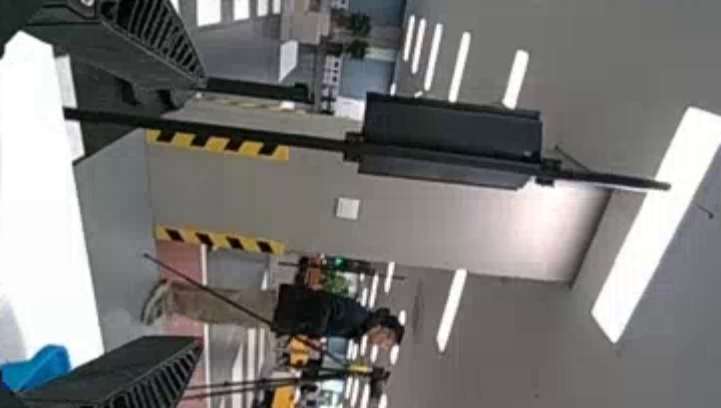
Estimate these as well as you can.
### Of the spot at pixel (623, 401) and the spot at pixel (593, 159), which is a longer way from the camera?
the spot at pixel (593, 159)

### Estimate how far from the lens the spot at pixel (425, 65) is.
8.96m

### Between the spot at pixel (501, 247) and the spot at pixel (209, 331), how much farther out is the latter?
1.69m

